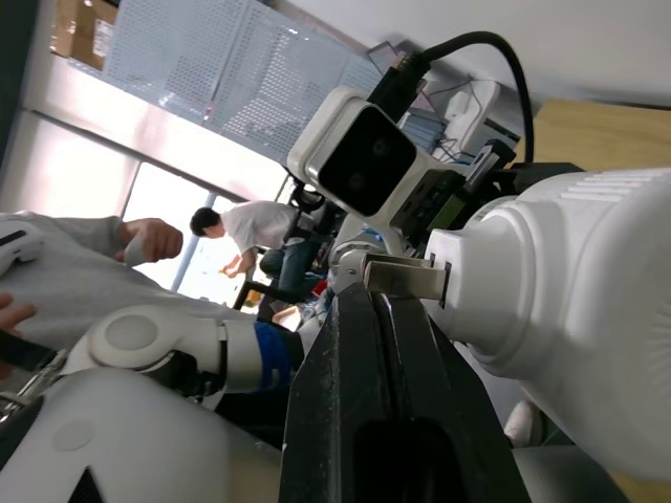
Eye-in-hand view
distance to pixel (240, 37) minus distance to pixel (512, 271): 47.8 inches
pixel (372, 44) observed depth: 45.2 inches
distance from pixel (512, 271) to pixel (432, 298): 0.7 inches
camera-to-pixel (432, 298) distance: 3.5 inches
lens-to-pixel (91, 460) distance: 6.9 inches
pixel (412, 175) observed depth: 7.8 inches
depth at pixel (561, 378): 3.2 inches
